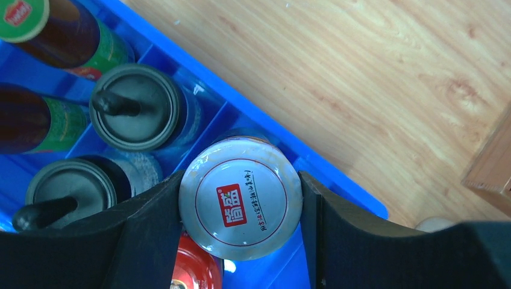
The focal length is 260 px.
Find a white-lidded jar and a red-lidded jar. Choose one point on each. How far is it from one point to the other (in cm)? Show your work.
White-lidded jar: pixel (241, 181), depth ≈ 12.3 cm
Red-lidded jar: pixel (194, 274), depth ≈ 15.5 cm
Gap across the image ≈ 6.8 cm
Depth gap = 15.5 - 12.3 = 3.2 cm
Total distance = sqrt(gap across the image^2 + depth gap^2) = sqrt(6.8^2 + 3.2^2) = 7.5 cm
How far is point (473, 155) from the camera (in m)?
0.315
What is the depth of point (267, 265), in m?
0.300
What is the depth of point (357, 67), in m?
0.301
